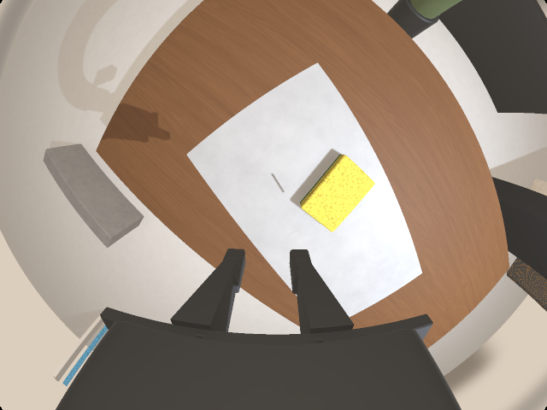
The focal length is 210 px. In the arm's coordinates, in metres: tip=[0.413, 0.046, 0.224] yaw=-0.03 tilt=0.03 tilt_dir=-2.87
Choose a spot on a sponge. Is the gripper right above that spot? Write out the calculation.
Sponge: at (337, 193)
Where the gripper would land: (277, 179)
Error right in the picture ≈ 0.099 m
Error up in the picture ≈ -0.017 m
Picture right, in the arm's axes = (cos(yaw), sin(yaw)) = (cos(-0.03), sin(-0.03)) = (1.000, -0.030)
Picture up, in the arm's axes = (-sin(yaw), cos(yaw)) = (0.030, 1.000)
Move = error right × picture right + error up × picture up = 0.099 × (1.000, -0.030) + (-0.017) × (0.030, 1.000) = (0.098, -0.020) m
Target = tip + move = (0.413, 0.046) + (0.098, -0.020) = (0.511, 0.026) m
Distance to move = √(0.098² + (-0.020)²) = 0.100 m
Lined up (within 0.02 m)? 0.100 ≥ 0.02, so no
